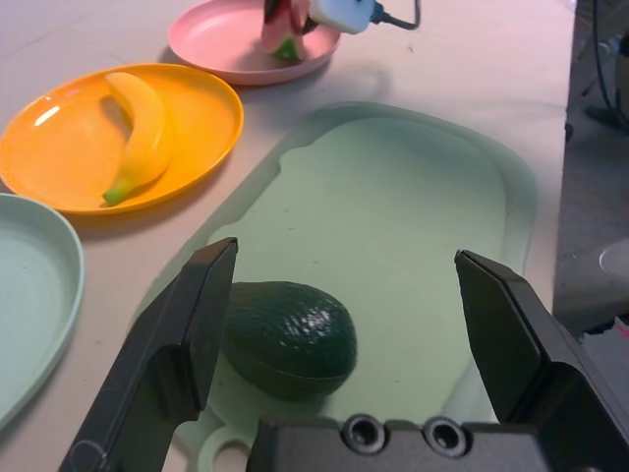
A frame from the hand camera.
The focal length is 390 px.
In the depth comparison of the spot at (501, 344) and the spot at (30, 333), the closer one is the spot at (501, 344).
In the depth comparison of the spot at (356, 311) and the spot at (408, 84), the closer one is the spot at (356, 311).
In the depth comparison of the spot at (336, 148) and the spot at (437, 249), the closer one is the spot at (437, 249).
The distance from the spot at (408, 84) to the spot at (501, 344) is 38 cm.
